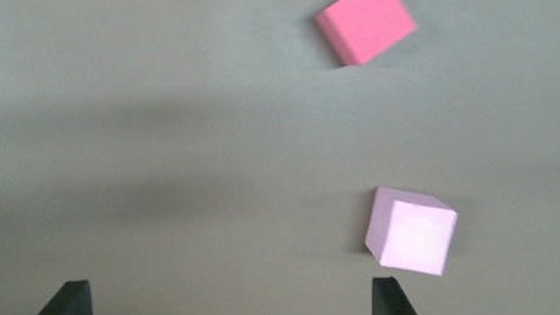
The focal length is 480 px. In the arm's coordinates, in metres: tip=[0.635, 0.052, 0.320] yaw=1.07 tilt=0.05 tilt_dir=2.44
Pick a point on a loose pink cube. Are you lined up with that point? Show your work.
Loose pink cube: pixel (411, 231)
Going straight down, the gripper lands at: (248, 149)
Gap right in the picture ≈ 0.149 m
Gap up in the picture ≈ -0.071 m
Picture right, in the arm's axes = (cos(yaw), sin(yaw)) = (cos(1.07), sin(1.07)) = (0.480, 0.877)
Picture up, in the arm's axes = (-sin(yaw), cos(yaw)) = (-0.877, 0.480)
Move = gap right × picture right + gap up × picture up = 0.149 × (0.480, 0.877) + (-0.071) × (-0.877, 0.480) = (0.134, 0.097) m
Target = tip + move = (0.635, 0.052) + (0.134, 0.097) = (0.769, 0.149) m
Length of the move = √(0.134² + 0.097²) = 0.165 m
Lined up (within 0.02 m)? 0.165 ≥ 0.02, so no
